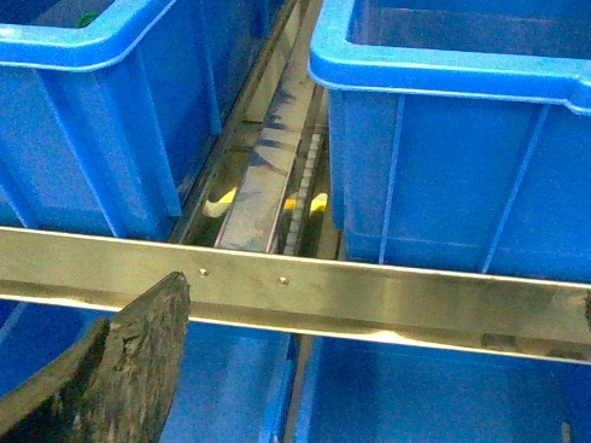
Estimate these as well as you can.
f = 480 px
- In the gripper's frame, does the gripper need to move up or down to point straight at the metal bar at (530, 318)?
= down
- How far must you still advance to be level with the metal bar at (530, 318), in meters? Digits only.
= 0.134
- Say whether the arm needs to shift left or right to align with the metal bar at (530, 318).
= right
